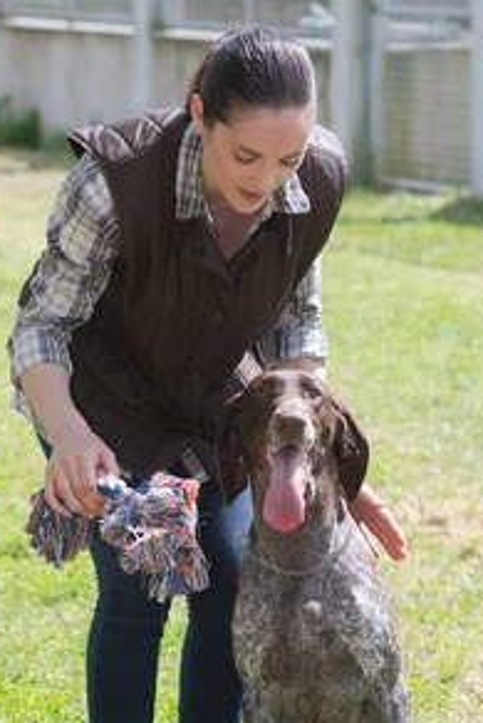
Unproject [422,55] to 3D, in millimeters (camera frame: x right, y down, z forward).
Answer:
(1292, -2186, 16890)

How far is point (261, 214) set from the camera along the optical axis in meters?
4.44

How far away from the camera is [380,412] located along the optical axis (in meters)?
9.44

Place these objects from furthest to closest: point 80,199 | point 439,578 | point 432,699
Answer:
point 439,578 → point 432,699 → point 80,199

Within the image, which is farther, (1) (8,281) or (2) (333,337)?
(1) (8,281)

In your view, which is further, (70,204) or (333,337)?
(333,337)

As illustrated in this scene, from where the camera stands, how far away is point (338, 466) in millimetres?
4548

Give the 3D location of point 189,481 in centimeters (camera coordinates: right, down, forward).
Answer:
(-10, 22, 441)

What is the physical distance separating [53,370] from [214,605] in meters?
0.69

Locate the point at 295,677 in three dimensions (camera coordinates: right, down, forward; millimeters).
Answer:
(103, 599, 4476)

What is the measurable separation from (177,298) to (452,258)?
939 cm

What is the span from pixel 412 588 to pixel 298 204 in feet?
9.04

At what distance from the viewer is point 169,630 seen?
6610 mm

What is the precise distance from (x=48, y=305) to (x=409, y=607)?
2.66 metres

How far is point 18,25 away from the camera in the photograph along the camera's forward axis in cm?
2249

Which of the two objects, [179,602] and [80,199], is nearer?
[80,199]

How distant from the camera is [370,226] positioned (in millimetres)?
15079

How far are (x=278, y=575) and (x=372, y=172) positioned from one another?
13.0 m

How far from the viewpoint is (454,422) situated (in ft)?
30.3

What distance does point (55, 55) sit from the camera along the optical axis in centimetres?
2182

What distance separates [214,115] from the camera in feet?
13.8

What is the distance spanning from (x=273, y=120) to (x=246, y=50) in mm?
134

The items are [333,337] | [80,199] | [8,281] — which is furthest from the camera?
[8,281]
